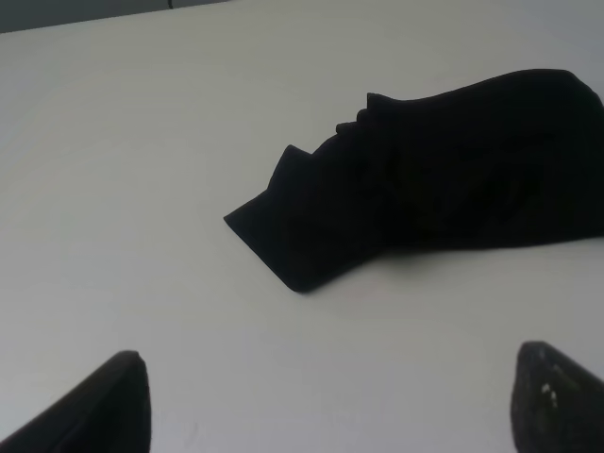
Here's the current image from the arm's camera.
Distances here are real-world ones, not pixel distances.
pixel (401, 108) → pixel (550, 337) length: 24 cm
pixel (329, 80) z-depth: 59 cm
distance camera to pixel (401, 108): 53 cm
pixel (440, 117) camera distance: 52 cm
depth to pixel (504, 334): 42 cm
pixel (443, 418) / pixel (504, 334) distance: 8 cm
pixel (544, 49) camera depth: 61 cm
measured depth of pixel (443, 418): 39 cm
